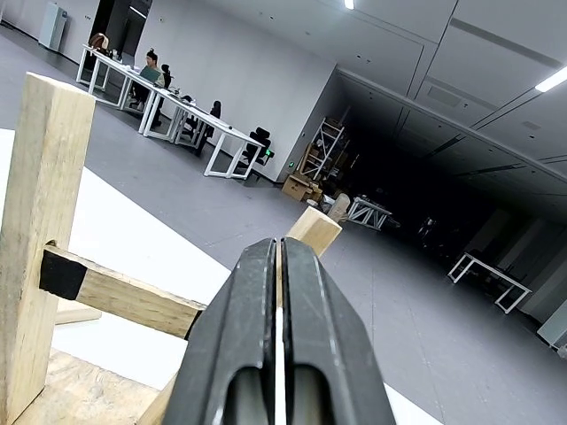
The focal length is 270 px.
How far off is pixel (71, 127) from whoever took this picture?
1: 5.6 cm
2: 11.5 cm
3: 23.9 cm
2
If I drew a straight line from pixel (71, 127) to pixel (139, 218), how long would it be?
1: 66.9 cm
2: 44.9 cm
2
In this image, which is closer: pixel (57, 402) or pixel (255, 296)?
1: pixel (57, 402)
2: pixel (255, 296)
2
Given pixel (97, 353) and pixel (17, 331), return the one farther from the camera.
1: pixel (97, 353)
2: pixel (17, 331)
1
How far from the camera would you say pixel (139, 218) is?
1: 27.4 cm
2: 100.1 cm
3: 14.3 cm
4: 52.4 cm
4
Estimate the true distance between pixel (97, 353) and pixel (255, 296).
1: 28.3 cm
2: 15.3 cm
1
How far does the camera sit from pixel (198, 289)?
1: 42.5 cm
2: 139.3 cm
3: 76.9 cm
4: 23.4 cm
1
